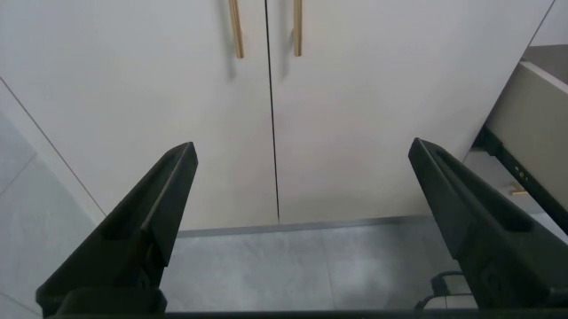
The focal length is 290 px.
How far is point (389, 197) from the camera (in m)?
0.658
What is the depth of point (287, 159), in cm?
54.4
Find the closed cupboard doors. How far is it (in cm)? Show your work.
Position in the image: (265, 105)
Endpoints: (29, 115), (271, 115)
Size in pixels = 271 - 29 = 242 px
Actual size ≈ 37.9 cm
Distance = focal length · actual size / size in pixels = 290 · 37.9 / 242 = 45.4 cm
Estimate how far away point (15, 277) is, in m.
0.454
